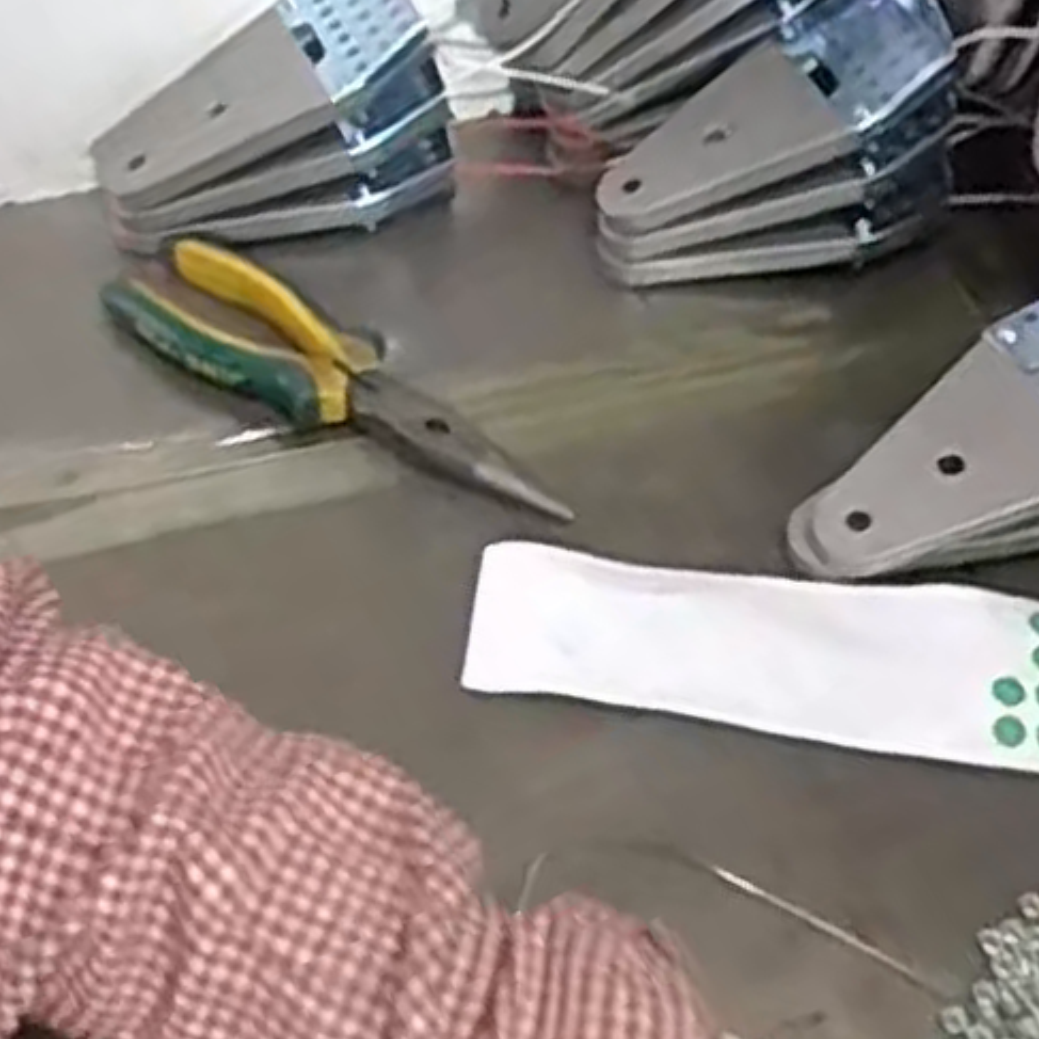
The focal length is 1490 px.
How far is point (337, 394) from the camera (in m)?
0.532
